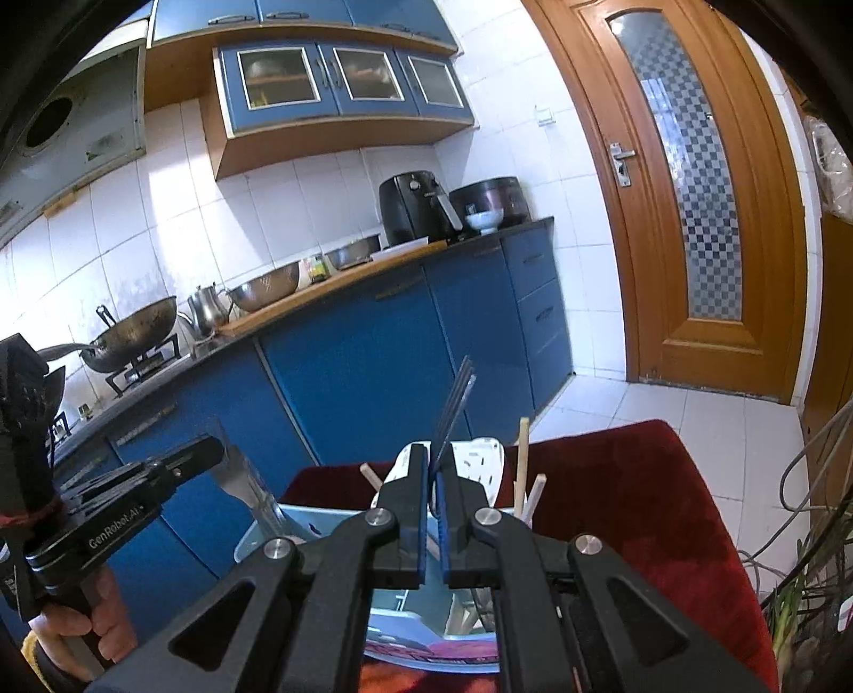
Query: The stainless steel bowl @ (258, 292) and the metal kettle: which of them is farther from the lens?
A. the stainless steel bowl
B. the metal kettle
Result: B
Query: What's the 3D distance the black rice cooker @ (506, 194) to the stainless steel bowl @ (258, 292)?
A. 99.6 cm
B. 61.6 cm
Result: A
